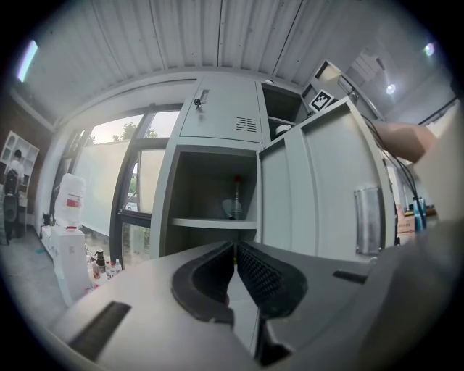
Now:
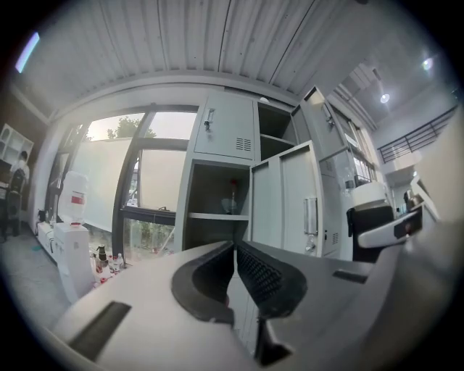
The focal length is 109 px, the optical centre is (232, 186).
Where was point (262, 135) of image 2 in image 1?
[269, 117]
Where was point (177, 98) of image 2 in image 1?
[176, 97]
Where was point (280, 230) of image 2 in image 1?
[312, 248]
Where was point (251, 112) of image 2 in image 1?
[255, 91]
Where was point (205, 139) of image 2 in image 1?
[195, 121]
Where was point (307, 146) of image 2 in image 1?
[344, 105]
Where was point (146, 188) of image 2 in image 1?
[145, 191]
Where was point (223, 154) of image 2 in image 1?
[219, 137]
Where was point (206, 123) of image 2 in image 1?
[197, 102]
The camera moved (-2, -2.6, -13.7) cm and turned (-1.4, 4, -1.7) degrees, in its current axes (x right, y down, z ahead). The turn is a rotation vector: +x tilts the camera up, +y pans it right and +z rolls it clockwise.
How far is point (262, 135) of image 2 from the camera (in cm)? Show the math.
Same point in image 1: (269, 117)
Lens distortion: too large to triangulate
Estimated depth ≈ 56.5 cm
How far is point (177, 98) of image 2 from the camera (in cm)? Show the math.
Same point in image 1: (176, 97)
Lens distortion: too large to triangulate
Estimated depth ≈ 118.6 cm
